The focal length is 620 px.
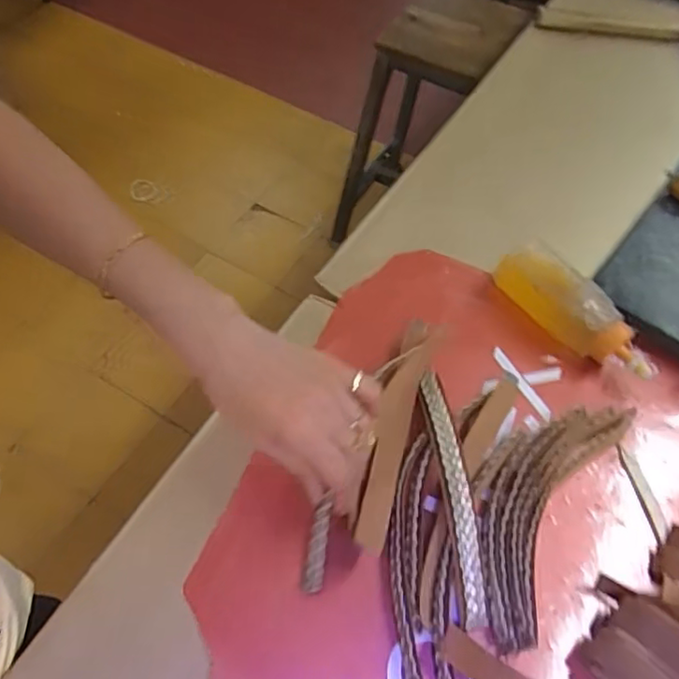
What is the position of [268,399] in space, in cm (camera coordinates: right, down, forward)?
(-4.1, 3.5, 36.4)

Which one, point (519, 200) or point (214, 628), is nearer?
point (214, 628)

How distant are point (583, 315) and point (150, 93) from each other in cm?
169.3

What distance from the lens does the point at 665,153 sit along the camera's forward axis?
0.644 meters

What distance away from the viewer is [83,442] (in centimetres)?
118.4

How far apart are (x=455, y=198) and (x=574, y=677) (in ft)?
1.332

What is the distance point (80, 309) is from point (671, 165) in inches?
46.32

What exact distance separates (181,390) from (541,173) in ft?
2.888

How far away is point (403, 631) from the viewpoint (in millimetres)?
370

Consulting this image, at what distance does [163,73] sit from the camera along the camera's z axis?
6.038ft

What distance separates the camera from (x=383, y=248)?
557mm

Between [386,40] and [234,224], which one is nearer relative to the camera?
[386,40]

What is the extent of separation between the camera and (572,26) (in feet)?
2.537

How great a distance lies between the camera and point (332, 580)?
390mm

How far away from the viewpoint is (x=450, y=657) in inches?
14.02

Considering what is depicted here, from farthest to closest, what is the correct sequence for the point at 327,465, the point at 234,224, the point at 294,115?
the point at 294,115, the point at 234,224, the point at 327,465

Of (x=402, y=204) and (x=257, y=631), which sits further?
(x=402, y=204)

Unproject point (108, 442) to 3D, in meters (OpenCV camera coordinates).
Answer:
(-0.442, 0.198, 1.193)

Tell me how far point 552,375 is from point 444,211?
0.189 m

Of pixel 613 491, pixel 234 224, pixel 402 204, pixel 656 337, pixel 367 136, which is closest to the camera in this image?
pixel 613 491

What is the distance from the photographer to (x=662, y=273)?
53.4 cm

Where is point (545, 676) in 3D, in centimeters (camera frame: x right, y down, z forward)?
(12.2, 20.0, 37.0)

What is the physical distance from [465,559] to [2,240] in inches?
58.02
